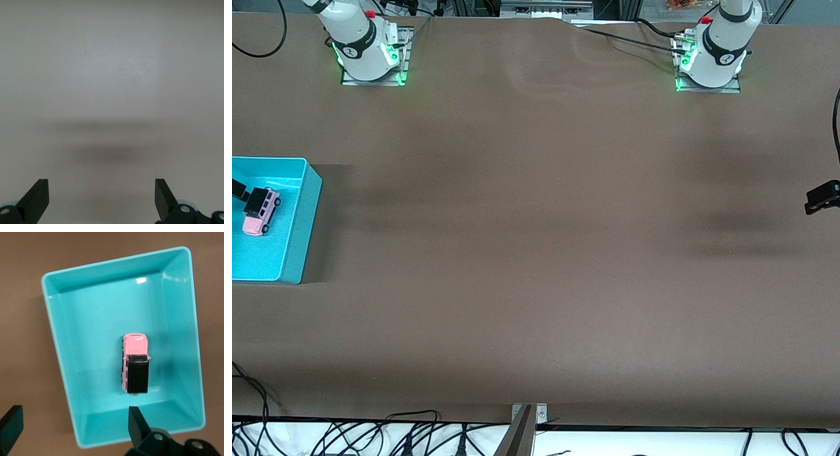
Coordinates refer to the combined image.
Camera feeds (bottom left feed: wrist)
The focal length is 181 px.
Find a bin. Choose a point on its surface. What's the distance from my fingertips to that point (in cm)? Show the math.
Where the fingertips would meet: pixel (77, 410), depth ≈ 16.4 cm
Bin: pixel (60, 348), depth ≈ 31.6 cm
Ahead = object depth - fingertip depth = 31.6 - 16.4 = 15.2 cm
Right of the fingertips ≈ -4.0 cm
Down from the fingertips ≈ -5.2 cm
Straight-line distance = √(ahead² + right² + down²) = √(15.2² + (-4.0)² + (-5.2)²) = 16.6 cm
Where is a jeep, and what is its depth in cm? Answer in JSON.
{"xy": [135, 362], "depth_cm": 36.1}
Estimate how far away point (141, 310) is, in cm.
38.1
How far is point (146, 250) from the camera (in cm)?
36.3
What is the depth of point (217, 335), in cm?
38.8
